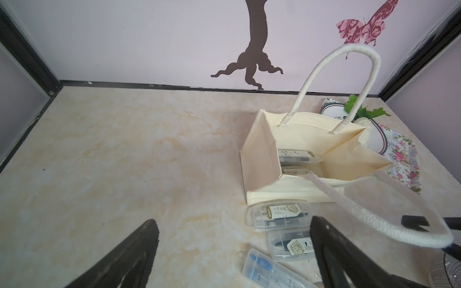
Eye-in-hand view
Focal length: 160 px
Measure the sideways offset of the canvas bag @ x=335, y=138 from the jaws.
8.7 inches right
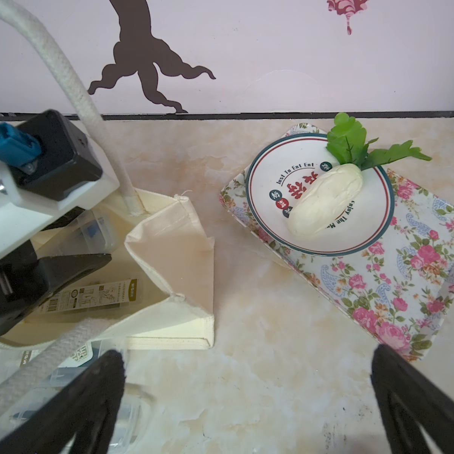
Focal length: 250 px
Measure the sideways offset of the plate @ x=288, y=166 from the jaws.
2.4 inches right
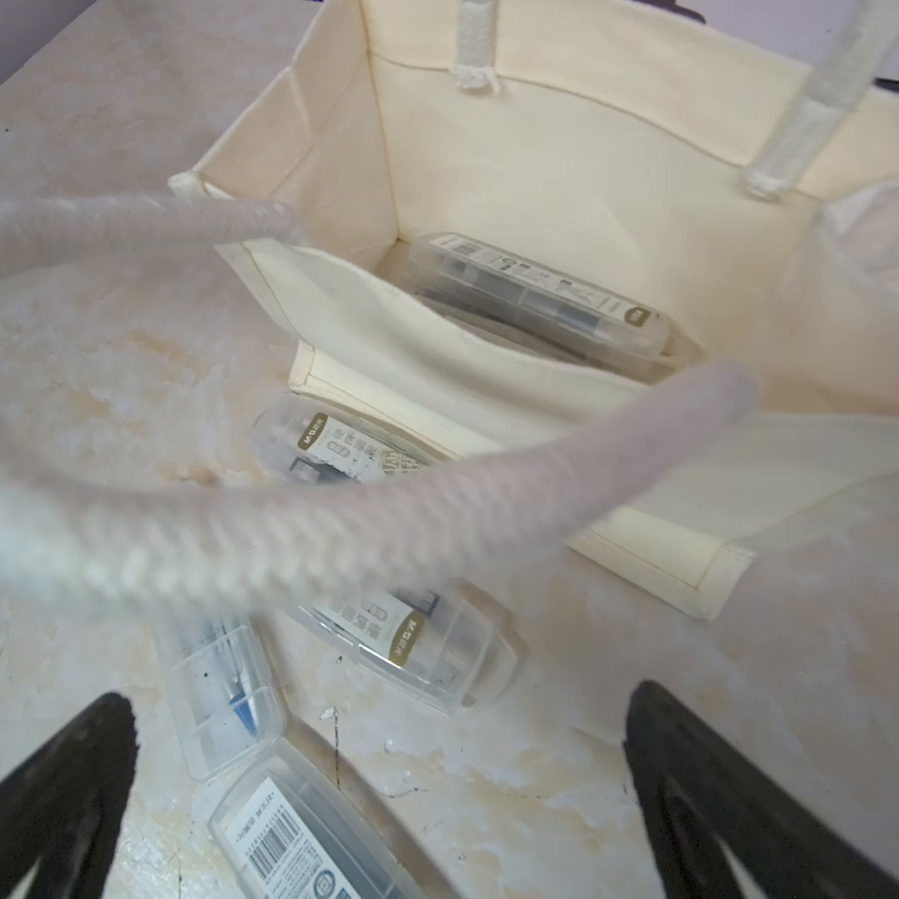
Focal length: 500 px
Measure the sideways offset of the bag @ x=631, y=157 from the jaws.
3.8 inches right
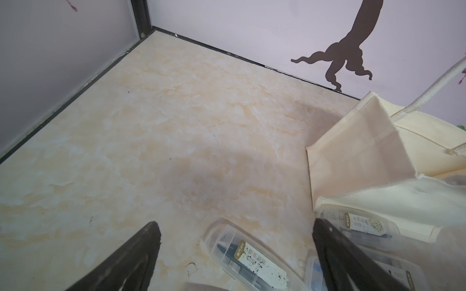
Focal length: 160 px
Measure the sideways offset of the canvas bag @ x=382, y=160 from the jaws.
7.0 inches right
